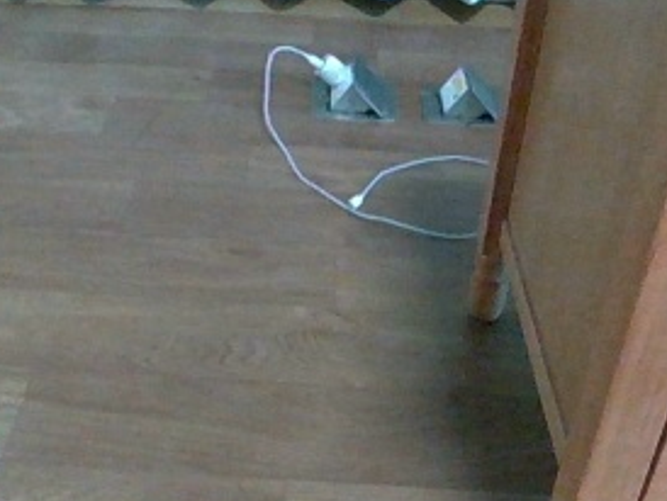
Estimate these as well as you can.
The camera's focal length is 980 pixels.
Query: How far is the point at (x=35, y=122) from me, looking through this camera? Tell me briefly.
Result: About 126 cm from the camera.
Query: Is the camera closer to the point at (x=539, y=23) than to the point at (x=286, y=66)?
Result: Yes
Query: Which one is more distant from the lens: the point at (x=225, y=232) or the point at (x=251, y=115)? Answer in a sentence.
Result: The farther one is the point at (x=251, y=115).
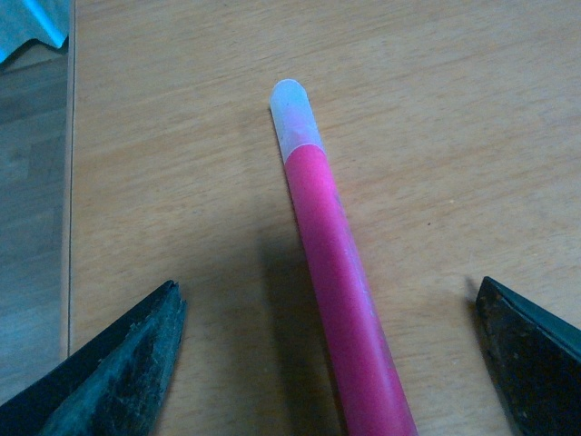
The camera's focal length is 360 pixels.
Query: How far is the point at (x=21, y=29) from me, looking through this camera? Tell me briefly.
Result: About 96 cm from the camera.
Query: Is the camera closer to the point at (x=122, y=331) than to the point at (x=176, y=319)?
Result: Yes
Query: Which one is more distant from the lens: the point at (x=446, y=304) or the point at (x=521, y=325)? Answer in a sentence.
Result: The farther one is the point at (x=446, y=304).
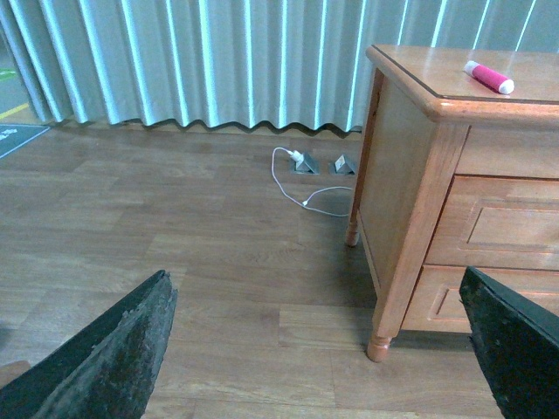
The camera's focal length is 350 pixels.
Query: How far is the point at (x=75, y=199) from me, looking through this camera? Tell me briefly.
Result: About 112 cm from the camera.
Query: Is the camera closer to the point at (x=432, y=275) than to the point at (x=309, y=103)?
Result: Yes
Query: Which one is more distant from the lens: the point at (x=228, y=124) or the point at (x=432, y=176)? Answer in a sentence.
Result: The farther one is the point at (x=228, y=124).
